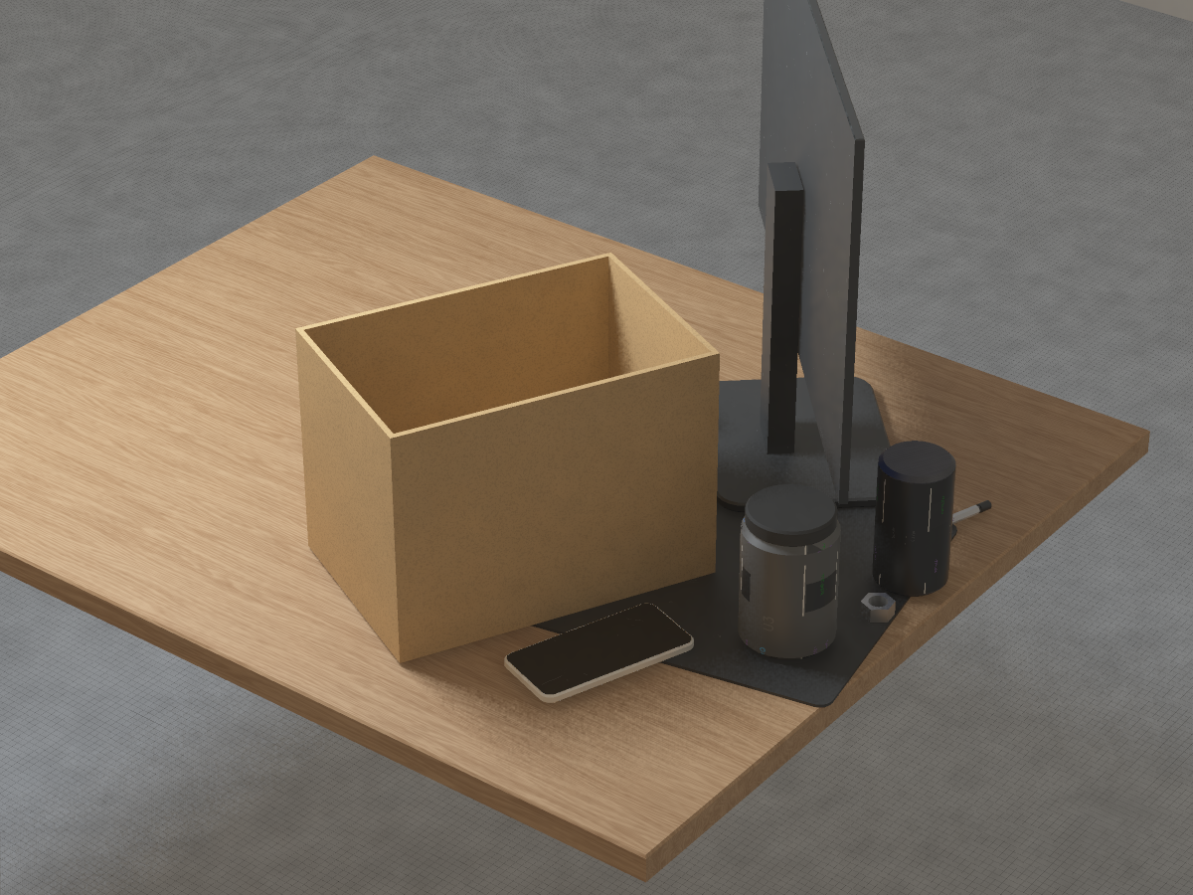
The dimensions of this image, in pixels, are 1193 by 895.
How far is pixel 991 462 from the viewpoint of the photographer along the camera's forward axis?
2.92m

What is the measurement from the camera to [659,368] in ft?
8.62

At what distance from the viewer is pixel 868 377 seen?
3056 mm

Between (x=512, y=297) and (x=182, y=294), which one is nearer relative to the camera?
(x=512, y=297)

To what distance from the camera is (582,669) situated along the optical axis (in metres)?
2.63

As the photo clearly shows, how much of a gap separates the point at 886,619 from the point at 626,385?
30.6cm

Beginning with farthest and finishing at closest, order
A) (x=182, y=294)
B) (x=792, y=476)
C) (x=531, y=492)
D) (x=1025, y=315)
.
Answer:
(x=1025, y=315) > (x=182, y=294) > (x=792, y=476) > (x=531, y=492)

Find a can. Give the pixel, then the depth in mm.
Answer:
[914, 518], 2685 mm

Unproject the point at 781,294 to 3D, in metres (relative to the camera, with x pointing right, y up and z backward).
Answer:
(0.165, 0.136, -2.825)

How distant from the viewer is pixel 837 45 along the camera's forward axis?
545.6 cm

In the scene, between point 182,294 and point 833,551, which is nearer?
point 833,551

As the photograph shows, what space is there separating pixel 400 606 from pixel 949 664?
141.8 cm

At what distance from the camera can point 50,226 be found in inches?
192.66

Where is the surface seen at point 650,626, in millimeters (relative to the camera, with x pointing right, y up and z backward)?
(46, -152, -2680)

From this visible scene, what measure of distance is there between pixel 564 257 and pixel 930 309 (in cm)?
149.1

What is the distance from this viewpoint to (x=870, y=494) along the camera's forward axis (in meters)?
2.85

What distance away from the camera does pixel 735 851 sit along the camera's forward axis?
3593mm

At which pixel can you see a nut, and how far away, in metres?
(877, 608), 2.694 metres

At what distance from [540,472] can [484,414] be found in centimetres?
8.6
